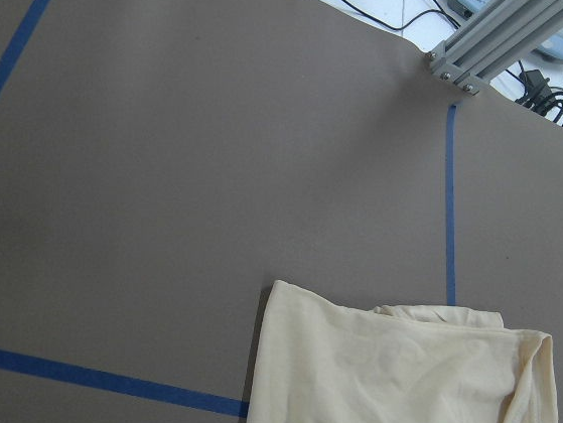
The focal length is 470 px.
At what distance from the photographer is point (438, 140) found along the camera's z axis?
1.615 feet

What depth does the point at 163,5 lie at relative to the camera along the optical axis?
1.317ft

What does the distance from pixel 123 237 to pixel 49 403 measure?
10.9 cm

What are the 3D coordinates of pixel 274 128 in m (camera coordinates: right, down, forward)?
(-0.006, -0.072, 0.406)

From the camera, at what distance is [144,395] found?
286 millimetres

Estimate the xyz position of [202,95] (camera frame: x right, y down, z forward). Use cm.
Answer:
(-6.5, -9.6, 38.6)

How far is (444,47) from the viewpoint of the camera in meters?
0.504

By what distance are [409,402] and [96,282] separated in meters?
0.246

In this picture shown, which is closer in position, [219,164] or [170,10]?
[219,164]

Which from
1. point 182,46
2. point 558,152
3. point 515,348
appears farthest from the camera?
point 558,152

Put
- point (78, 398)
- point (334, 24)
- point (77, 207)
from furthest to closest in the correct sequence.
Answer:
point (334, 24), point (77, 207), point (78, 398)

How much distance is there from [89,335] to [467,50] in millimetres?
442

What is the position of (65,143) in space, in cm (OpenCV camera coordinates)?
(-15.0, -4.7, 32.2)

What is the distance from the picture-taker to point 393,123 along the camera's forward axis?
0.472 meters

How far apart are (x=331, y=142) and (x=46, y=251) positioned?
0.253m

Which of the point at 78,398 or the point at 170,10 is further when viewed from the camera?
the point at 170,10

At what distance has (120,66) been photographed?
1.188 feet

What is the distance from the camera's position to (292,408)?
31.8 centimetres

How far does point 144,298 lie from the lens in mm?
308

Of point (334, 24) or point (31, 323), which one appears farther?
point (334, 24)

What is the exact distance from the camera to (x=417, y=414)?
357mm

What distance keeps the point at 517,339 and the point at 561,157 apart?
26.5 cm

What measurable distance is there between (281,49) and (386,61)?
126 mm
